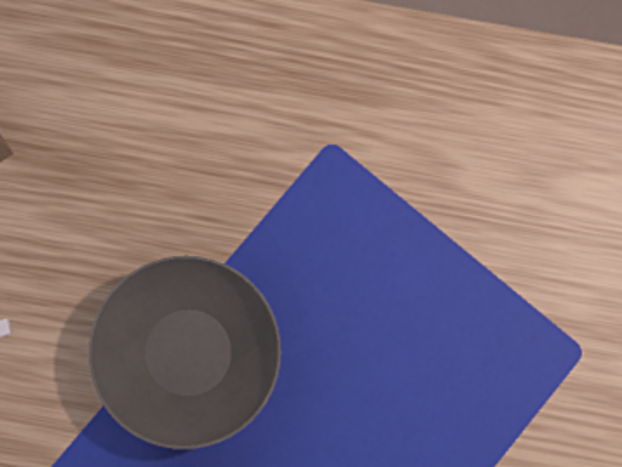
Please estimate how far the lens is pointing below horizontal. 82 deg
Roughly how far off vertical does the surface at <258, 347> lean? 41 deg
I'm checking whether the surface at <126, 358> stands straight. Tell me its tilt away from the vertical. 46 deg
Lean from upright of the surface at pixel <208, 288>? 44 deg
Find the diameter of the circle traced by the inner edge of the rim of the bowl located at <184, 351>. 13.1 cm
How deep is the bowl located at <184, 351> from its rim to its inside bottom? 4.1 cm
